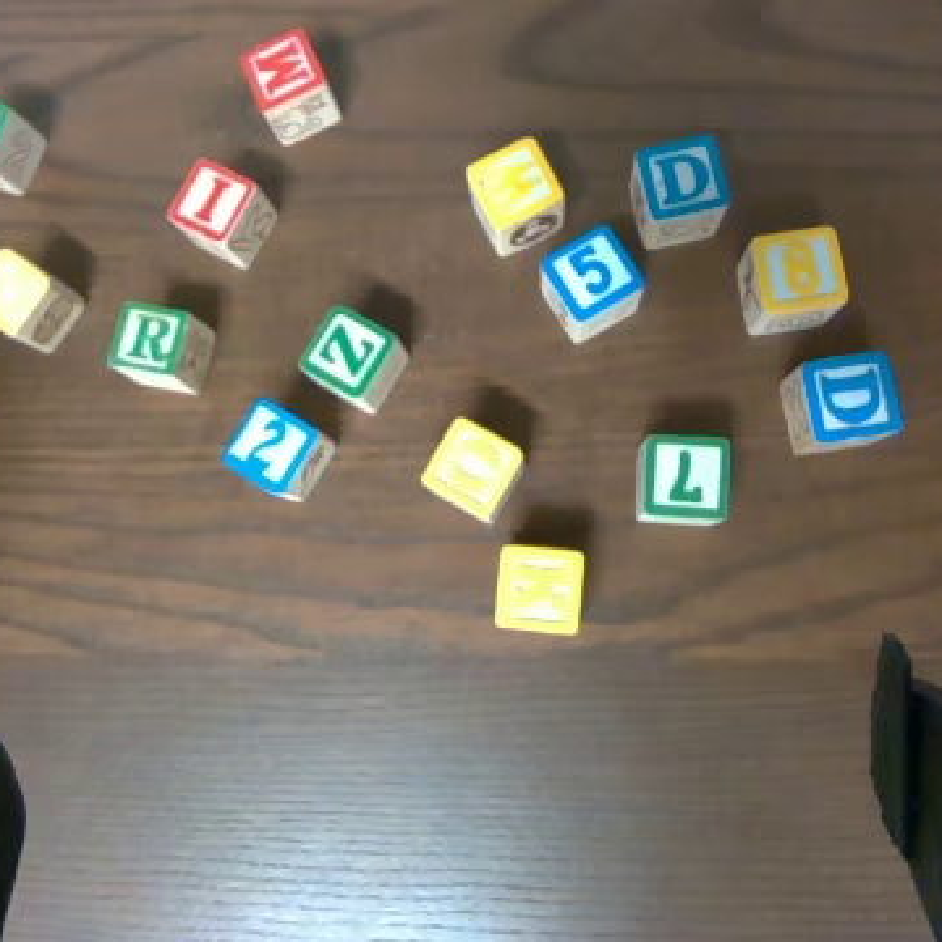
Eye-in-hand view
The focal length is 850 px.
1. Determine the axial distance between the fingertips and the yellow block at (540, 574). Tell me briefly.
The yellow block at (540, 574): 0.196 meters.
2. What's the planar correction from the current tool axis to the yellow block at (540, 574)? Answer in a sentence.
Move 0.043 meters right and 0.094 meters down.
